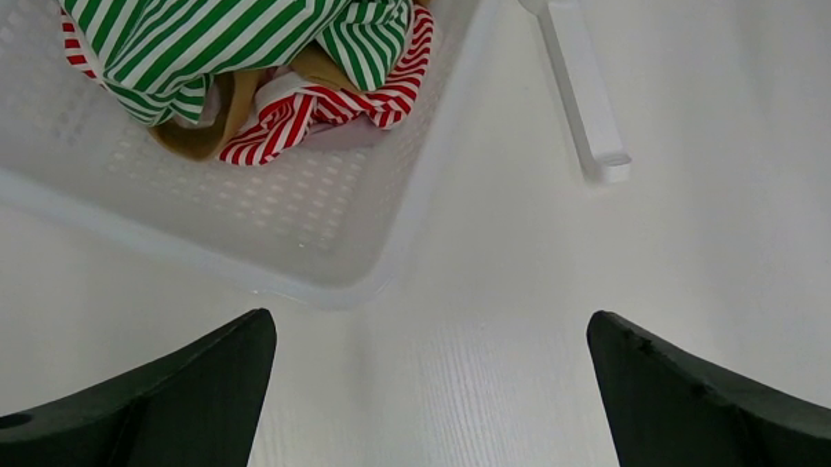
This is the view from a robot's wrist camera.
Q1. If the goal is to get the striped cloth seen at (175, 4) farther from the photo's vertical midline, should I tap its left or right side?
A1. Right

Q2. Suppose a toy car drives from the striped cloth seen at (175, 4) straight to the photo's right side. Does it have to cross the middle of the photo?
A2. Yes

